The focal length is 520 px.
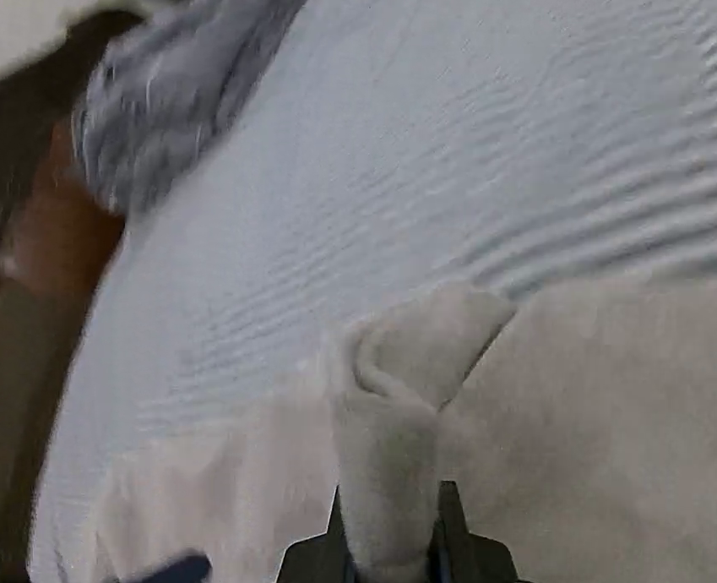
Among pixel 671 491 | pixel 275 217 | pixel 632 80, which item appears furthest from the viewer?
pixel 275 217

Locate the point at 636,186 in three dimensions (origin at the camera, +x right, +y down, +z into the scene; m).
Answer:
(0.151, -0.063, 0.254)

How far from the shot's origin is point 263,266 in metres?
0.548

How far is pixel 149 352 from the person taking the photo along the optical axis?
725 millimetres

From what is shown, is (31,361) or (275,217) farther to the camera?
(31,361)

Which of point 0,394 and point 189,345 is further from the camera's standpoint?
point 0,394

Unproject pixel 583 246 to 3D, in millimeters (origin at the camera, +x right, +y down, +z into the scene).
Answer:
(120, -27, 262)

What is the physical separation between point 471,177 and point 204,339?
365 mm

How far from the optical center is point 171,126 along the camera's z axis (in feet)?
3.563

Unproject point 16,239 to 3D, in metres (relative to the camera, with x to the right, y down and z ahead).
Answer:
(-1.007, -0.188, 1.288)

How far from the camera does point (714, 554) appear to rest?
0.134 m

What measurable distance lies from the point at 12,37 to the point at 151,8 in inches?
30.18

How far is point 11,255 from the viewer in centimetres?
126.3

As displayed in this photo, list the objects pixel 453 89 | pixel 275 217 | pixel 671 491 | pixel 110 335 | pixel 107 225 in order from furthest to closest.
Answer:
pixel 107 225 → pixel 110 335 → pixel 275 217 → pixel 453 89 → pixel 671 491

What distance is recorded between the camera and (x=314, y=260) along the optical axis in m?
0.467

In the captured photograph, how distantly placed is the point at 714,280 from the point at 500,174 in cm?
17.3

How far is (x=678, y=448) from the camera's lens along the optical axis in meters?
0.167

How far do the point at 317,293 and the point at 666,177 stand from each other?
28.7 centimetres

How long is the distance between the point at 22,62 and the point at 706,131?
2.099 m

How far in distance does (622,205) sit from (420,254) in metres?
0.147

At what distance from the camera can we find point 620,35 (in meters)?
0.319

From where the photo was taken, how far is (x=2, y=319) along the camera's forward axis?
1182mm
